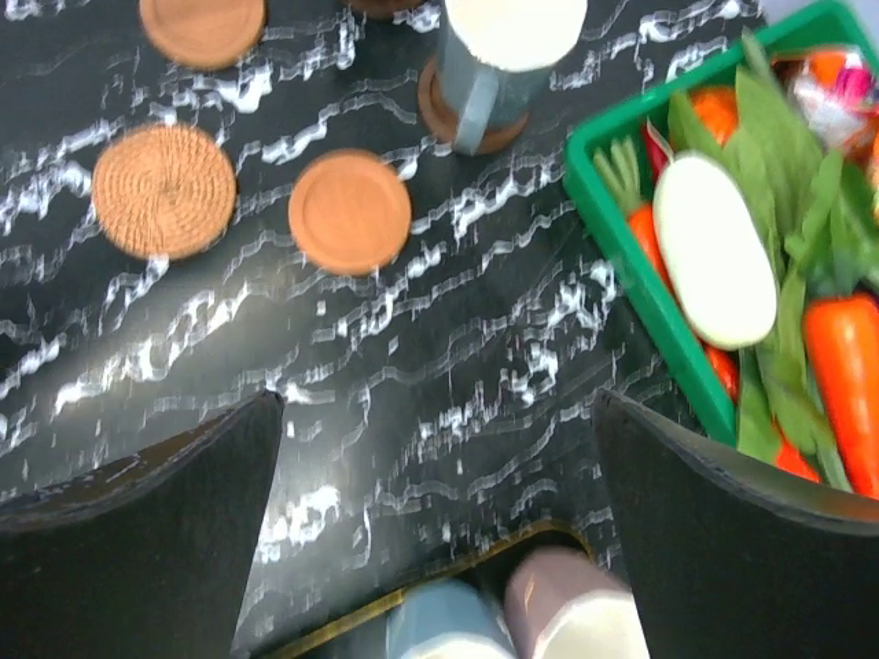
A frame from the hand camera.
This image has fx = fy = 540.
Where is the cup vertically in the frame compared to the handle, up or down?
Down
On screen, must the wooden coaster near (162, 184) move down or up to reach the cup?
Down
Tell me whether the handle is left or right of the wooden coaster near (162, 184) in the image.
Right
Hey, if someone wanted to slide the cup so it lines up with the gripper, would they push it right or left in the photo?
Left
moving the gripper 6 in forward: do the fingertips end up past the handle? Yes or no?
No
